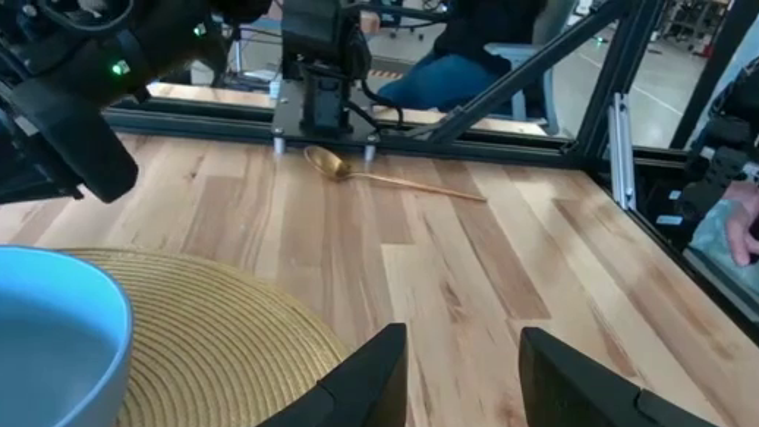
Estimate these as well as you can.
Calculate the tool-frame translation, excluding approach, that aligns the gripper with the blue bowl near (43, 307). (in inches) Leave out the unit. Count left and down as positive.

+8.8, +2.1

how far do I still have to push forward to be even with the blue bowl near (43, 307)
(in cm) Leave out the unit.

13.8

